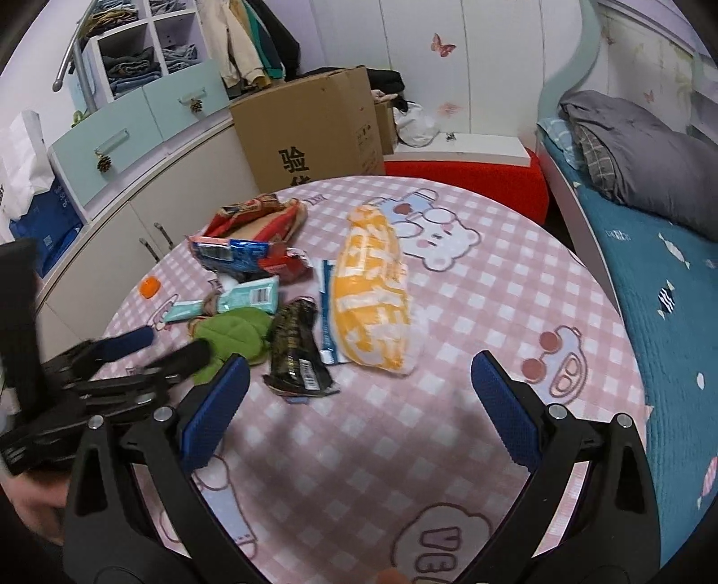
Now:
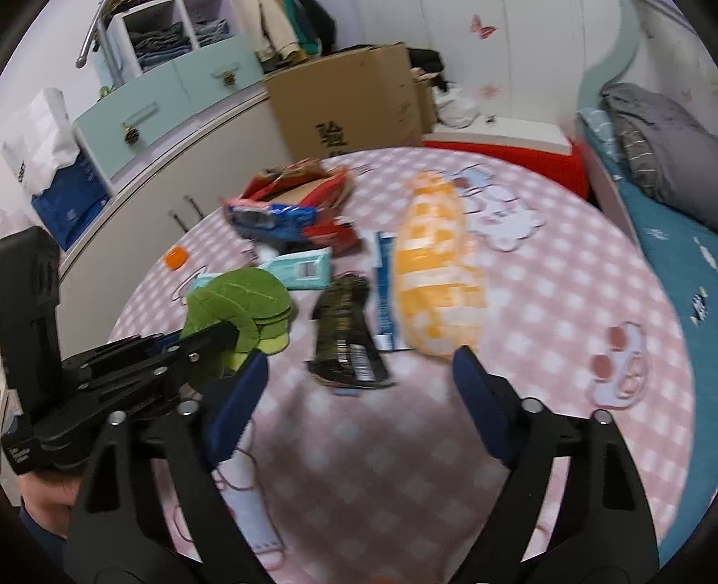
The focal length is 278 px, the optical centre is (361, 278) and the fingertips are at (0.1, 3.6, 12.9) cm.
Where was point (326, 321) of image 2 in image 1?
[279, 340]
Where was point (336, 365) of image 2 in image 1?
[287, 377]
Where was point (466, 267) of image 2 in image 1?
[393, 289]
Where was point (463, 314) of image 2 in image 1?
[389, 330]
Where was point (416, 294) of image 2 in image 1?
[349, 314]
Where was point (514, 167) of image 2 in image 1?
[456, 189]
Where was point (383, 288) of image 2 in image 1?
[325, 310]
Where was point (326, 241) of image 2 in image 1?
[277, 271]
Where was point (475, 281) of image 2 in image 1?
[401, 301]
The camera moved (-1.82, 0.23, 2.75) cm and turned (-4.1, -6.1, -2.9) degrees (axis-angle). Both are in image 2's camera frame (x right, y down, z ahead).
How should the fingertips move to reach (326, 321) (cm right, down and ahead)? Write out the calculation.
Match in image 1: (279, 340)
Lens distortion: too large to triangulate
Depth by eye: about 15.8 cm
Right of the camera = (x - centre x) * depth / focal length = (326 - 361) * 15.8 / 278 = -2.0 cm
Down from the camera = (y - centre y) * depth / focal length = (321 - 278) * 15.8 / 278 = 2.4 cm
From the fingertips = (right, down, depth) - fingertips = (-2.0, 2.4, 15.8) - (0.1, 3.6, 12.9) = (-2.1, -1.2, 2.9) cm
Is that point where the fingertips would close? no
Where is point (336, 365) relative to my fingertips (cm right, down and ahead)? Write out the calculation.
Match in image 1: (287, 377)
Lens distortion: too large to triangulate
Depth by eye: about 14.1 cm
Right of the camera: about -1.3 cm
Down from the camera: about 4.6 cm
From the fingertips = (right, down, depth) - fingertips = (-1.3, 4.6, 14.1) - (0.1, 3.6, 12.9) = (-1.4, 1.0, 1.2) cm
Is that point where the fingertips would close? maybe
